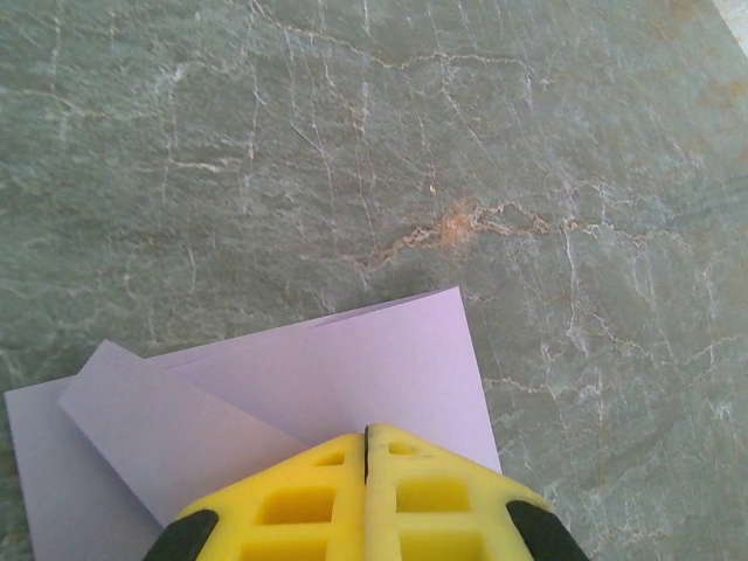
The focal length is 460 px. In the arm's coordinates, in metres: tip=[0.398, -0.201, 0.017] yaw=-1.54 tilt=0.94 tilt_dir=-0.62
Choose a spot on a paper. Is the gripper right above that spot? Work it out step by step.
Paper: at (393, 362)
Spot straight below the gripper: (352, 449)
Error right in the image ≈ 0.009 m
Error up in the image ≈ 0.019 m
Image right, in the arm's axes = (cos(yaw), sin(yaw)) = (cos(-1.54), sin(-1.54)) = (0.031, -1.000)
Image up, in the arm's axes = (-sin(yaw), cos(yaw)) = (1.000, 0.031)
Move = error right × image right + error up × image up = 0.009 × (0.031, -1.000) + 0.019 × (1.000, 0.031) = (0.019, -0.008) m
Goal = tip + move = (0.398, -0.201) + (0.019, -0.008) = (0.417, -0.209) m
Length of the move = √(0.019² + (-0.008)²) = 0.021 m
Lined up (within 0.02 m)? 0.021 ≥ 0.02, so no
